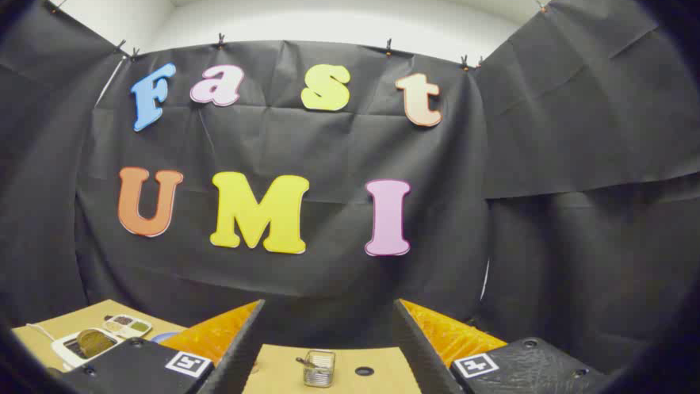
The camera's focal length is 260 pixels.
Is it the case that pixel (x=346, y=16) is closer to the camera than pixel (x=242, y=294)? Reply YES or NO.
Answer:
NO
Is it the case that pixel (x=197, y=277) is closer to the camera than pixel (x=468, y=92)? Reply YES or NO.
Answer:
YES
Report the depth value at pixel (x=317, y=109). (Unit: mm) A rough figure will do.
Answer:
930
